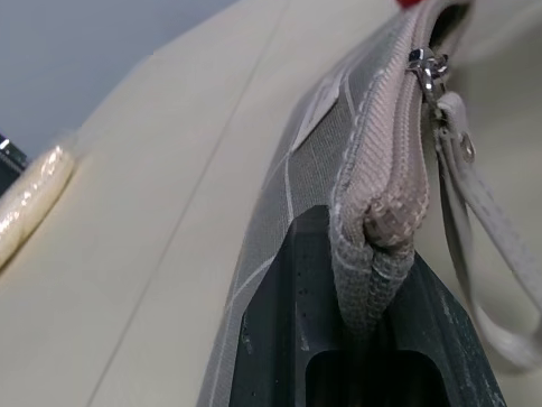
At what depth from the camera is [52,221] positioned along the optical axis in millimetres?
445

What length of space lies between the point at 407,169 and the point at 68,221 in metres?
0.407

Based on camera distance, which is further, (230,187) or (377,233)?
(230,187)

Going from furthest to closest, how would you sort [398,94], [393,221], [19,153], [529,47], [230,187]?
1. [19,153]
2. [230,187]
3. [529,47]
4. [398,94]
5. [393,221]

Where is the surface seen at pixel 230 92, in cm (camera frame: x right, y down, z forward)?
(-3.7, -10.2, 40.2)

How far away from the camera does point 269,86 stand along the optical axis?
13.89 inches

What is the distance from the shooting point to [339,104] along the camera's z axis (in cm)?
15.4

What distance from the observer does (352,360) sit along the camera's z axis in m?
0.064

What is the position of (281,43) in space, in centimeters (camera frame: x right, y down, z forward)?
(1.0, -15.4, 41.5)

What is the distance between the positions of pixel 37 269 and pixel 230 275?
0.237m

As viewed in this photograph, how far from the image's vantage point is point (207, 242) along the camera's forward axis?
0.806 feet

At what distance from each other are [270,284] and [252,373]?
0.016 m

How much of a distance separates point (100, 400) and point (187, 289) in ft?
0.201

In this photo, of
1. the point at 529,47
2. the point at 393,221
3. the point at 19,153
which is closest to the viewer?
the point at 393,221

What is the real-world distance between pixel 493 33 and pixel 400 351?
20.5 cm

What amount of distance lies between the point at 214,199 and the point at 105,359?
0.105 metres

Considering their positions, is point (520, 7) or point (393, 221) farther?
point (520, 7)

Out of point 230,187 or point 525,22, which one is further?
point 230,187

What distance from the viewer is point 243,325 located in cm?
6.7

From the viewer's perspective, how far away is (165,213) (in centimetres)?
30.2

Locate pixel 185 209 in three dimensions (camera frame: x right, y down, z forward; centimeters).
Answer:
(-5.5, 0.3, 29.0)

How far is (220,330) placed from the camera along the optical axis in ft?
0.609

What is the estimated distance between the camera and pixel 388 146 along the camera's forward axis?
0.069 m
